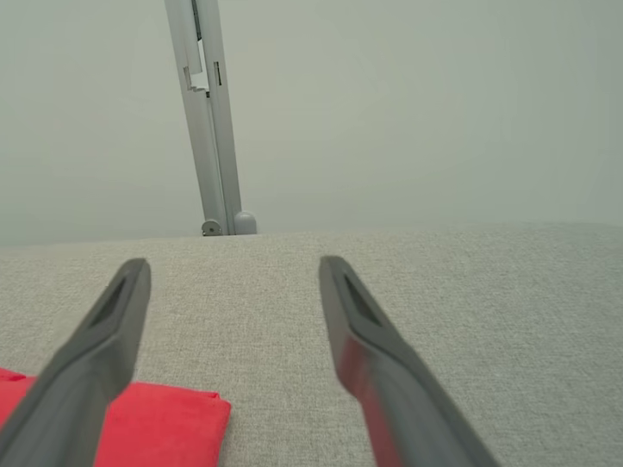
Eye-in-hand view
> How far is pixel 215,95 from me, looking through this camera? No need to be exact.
0.66 metres
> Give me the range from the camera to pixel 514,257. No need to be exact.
0.41 metres
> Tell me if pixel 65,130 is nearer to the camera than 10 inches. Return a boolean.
False
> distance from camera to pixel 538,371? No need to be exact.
0.29 metres
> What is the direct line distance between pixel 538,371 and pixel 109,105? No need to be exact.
0.65 metres
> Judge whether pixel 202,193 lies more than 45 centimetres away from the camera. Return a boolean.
True
